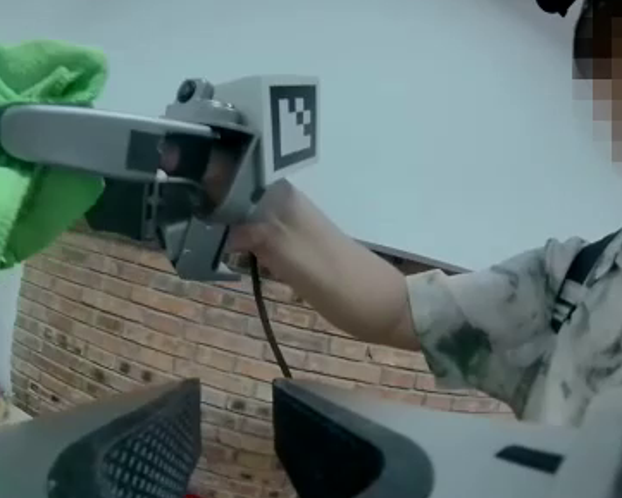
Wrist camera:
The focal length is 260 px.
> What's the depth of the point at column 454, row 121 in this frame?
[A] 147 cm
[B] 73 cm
B
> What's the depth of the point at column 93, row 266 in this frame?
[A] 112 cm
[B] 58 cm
B
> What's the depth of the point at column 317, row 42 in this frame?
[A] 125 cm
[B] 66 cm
B
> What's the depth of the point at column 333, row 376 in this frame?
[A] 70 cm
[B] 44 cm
A
